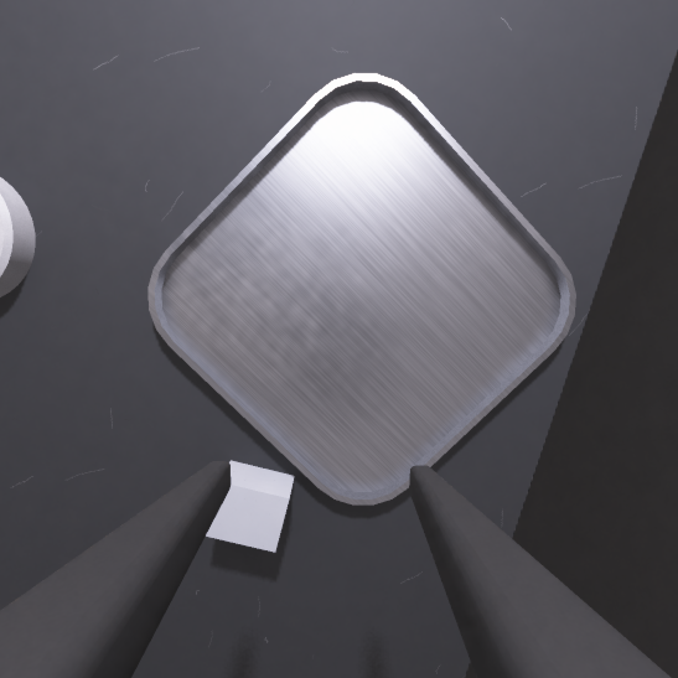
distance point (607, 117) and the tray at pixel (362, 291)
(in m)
My estimate is 0.198 m.
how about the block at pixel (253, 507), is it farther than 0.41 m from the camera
No.
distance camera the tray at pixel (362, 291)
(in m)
Estimated at 0.246 m.
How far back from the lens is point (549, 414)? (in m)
Point (549, 414) sits about 0.260 m away.
